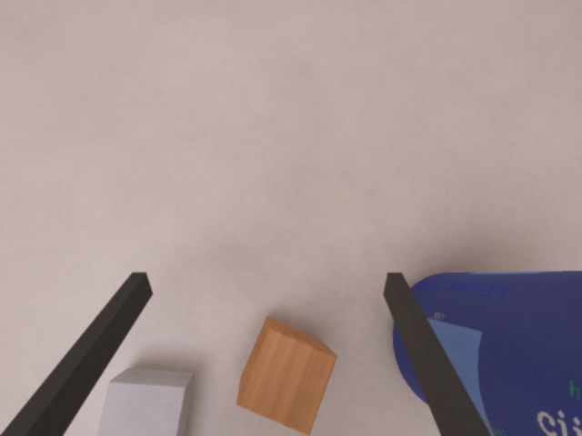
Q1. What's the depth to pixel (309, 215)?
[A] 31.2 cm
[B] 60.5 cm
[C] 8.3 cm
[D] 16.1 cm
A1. D

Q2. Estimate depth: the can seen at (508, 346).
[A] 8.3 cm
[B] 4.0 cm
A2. A

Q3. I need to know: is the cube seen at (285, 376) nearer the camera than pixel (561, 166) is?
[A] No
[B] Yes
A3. B

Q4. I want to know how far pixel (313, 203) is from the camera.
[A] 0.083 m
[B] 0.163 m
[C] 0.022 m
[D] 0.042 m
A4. B

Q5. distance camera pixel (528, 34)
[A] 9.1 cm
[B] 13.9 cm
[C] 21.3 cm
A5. C

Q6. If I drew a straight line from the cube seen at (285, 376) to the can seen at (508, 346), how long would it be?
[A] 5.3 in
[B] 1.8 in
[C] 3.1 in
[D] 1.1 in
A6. C

